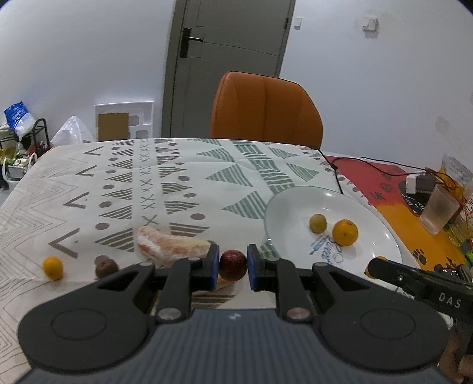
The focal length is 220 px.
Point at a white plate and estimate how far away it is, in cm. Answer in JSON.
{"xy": [289, 209], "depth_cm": 30.1}
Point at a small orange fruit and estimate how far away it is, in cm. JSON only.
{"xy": [343, 232], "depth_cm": 26.8}
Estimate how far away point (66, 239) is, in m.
0.202
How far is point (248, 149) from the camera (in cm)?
49.7
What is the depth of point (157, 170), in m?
0.356
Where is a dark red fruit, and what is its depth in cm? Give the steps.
Pixel: (232, 265)
Edges: (233, 249), (233, 281)
Apparent size = 281 - 249 = 32 px
Real size ≈ 2.0 cm
Distance from the camera = focal length × real size / apparent size = 220 × 2.0 / 32 = 13.8 cm
